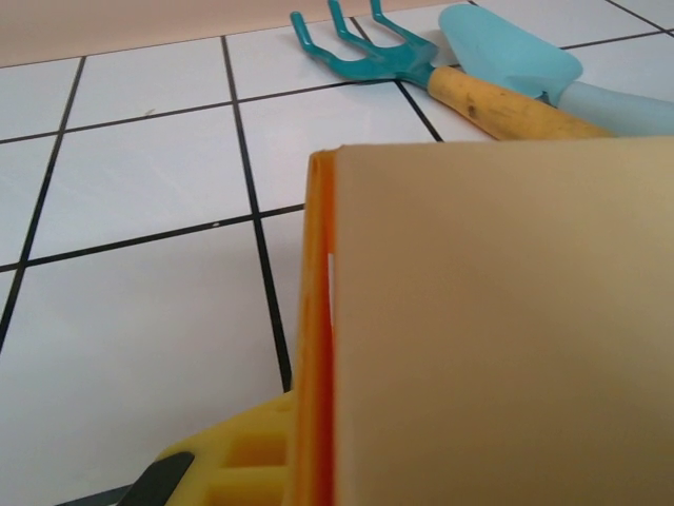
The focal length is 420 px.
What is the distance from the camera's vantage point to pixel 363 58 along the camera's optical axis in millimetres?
265

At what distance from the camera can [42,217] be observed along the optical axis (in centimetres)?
19.1

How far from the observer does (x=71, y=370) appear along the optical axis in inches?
5.57

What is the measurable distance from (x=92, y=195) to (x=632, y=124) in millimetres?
256

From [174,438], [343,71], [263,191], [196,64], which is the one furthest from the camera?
[196,64]

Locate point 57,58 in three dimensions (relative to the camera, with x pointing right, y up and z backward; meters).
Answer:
(-0.200, 0.142, -0.298)

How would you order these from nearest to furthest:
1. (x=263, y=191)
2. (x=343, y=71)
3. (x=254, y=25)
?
(x=263, y=191)
(x=343, y=71)
(x=254, y=25)

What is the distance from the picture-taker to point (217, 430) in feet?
0.234

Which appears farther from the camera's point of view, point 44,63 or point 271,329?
point 44,63

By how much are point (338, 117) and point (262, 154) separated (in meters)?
0.050

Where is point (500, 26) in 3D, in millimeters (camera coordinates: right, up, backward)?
(105, 145, -263)

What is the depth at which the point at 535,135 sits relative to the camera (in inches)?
7.43

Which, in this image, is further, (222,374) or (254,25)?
(254,25)

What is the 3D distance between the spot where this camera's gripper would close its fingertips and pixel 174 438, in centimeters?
6.4

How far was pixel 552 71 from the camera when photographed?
243mm

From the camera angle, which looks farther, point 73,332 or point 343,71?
point 343,71

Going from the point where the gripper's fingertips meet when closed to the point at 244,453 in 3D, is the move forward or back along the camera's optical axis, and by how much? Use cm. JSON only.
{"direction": "back", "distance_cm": 2.7}

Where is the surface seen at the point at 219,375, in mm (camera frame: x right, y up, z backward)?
(-38, -40, -139)

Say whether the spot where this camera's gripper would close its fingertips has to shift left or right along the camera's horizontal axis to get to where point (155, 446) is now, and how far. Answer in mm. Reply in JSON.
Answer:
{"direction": "left", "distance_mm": 56}

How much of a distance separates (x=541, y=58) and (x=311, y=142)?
0.500 feet

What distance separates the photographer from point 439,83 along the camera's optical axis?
0.228 metres

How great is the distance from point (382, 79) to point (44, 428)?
0.241 metres

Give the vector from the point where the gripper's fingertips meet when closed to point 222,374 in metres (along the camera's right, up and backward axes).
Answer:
(-0.039, -0.006, -0.045)

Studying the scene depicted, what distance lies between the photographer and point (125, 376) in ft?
0.457

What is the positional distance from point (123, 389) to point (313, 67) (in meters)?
0.221

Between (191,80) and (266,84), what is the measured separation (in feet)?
0.169

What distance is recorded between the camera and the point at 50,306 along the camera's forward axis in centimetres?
15.9
